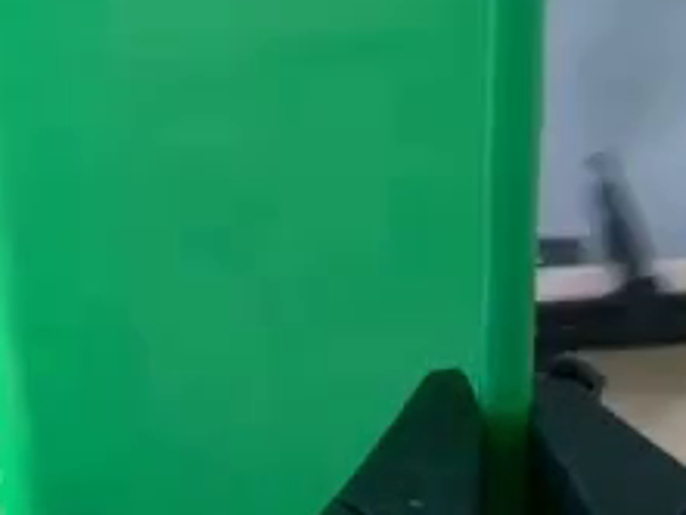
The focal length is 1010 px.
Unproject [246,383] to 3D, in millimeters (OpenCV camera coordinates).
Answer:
(-18, 24, 191)

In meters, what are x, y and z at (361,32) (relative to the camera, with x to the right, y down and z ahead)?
(0.003, -0.039, 0.174)

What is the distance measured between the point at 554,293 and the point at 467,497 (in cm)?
42.0

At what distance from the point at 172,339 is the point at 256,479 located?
31mm

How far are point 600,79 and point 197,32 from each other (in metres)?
1.496

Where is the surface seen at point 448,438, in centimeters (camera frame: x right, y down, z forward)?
(0.9, 1.5, 8.6)

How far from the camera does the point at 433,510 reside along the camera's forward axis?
0.237 feet

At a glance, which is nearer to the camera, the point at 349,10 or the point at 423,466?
the point at 423,466

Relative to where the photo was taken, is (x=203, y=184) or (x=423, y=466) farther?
(x=203, y=184)

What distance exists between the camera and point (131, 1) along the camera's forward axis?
0.602 ft

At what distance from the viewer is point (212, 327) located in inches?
7.52

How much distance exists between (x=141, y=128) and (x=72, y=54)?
0.74 inches

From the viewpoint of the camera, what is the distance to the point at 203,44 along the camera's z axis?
182 mm

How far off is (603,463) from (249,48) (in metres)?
0.119

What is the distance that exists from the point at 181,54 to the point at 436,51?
1.83 inches

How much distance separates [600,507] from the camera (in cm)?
7.2

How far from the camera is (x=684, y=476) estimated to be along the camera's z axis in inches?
3.06

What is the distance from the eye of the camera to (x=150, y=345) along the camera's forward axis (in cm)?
19.5

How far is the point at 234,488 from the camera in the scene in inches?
7.68

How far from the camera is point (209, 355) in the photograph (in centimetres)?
19.2
